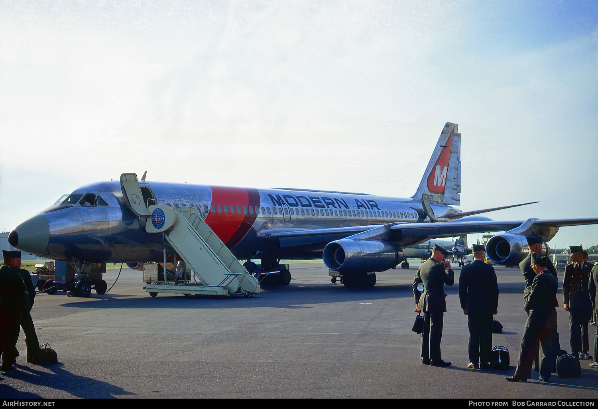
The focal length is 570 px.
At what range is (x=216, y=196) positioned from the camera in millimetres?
21250

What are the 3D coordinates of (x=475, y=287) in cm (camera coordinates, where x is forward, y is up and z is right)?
(766, -112, 237)

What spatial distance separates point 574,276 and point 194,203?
46.0ft

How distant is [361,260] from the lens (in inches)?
791

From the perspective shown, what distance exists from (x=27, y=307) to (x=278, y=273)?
16.9 m

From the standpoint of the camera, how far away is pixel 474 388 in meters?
6.33

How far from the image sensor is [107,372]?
7.17m

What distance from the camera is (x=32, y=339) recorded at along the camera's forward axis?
310 inches

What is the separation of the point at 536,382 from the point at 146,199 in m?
14.6

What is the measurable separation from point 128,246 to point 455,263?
5692 cm

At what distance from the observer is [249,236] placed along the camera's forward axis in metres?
22.2

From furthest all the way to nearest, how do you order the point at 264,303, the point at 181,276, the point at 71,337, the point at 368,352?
the point at 181,276, the point at 264,303, the point at 71,337, the point at 368,352

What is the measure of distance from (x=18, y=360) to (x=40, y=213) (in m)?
9.29

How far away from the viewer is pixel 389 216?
95.6 ft

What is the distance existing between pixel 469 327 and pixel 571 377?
1.34 metres

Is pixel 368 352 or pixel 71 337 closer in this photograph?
pixel 368 352

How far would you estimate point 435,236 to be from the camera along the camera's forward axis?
23297 mm

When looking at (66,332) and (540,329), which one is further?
(66,332)

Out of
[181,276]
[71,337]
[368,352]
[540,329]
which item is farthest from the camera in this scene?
[181,276]

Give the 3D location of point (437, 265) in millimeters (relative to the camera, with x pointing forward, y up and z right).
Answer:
(8109, -869, 1972)

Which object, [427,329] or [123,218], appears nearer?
[427,329]

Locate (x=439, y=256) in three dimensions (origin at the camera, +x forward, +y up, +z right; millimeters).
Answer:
(8383, -757, 2068)

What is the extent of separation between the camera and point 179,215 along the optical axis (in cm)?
1784
